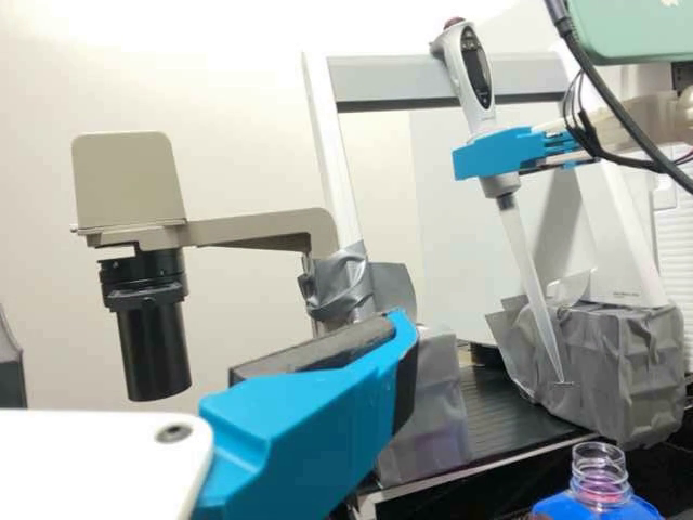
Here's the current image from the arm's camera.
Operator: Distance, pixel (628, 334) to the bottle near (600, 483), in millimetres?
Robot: 144 millimetres.
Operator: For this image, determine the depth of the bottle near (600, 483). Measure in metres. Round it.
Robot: 0.34 metres.
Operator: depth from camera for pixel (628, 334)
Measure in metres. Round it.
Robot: 0.43 metres.
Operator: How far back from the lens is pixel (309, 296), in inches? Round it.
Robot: 16 inches.
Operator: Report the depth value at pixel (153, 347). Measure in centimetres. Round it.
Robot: 35 centimetres.
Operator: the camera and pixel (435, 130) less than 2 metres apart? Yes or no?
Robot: Yes.
